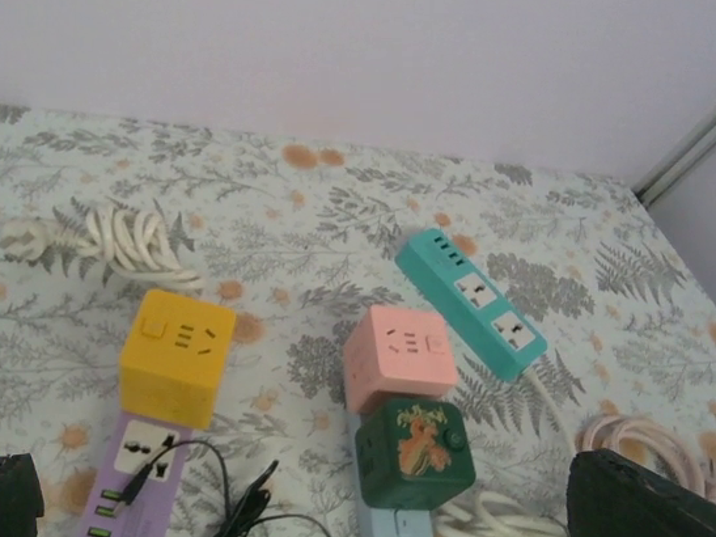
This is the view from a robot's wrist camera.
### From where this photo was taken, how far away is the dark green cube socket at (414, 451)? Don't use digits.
thirty-five centimetres

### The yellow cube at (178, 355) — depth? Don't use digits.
thirty-two centimetres

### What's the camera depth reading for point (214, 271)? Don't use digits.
forty-eight centimetres

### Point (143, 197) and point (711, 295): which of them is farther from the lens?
point (711, 295)

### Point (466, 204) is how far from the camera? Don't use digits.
sixty-nine centimetres

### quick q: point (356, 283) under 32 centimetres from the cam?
no

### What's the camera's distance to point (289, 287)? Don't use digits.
fifty-one centimetres

